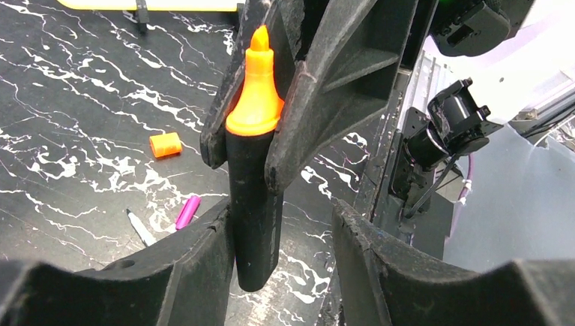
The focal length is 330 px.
How far off is the surface at <196, 321> from whoever took this picture? Answer: About 8.4 centimetres.
The surface at <447, 215> vs the surface at <300, 306>: how much deeper into the scene is the first? Answer: About 14.3 centimetres.
Compare the surface at <264, 197> with the surface at <367, 192>: which one is closer to the camera? Answer: The surface at <264, 197>.
Estimate how far from the lens the surface at <391, 185> is. Answer: About 48.7 centimetres.
Distance, the surface at <447, 215> to the surface at <391, 185>? Answer: About 10.6 centimetres.
Say how far the surface at <387, 246> is from the surface at <300, 306>. Answer: About 30.4 centimetres.
For this image, is the surface at <387, 246> less than 4.4 centimetres away from the camera? Answer: No.
Q: distance between the surface at <264, 197> and the surface at <196, 321>? Answer: About 4.2 centimetres.
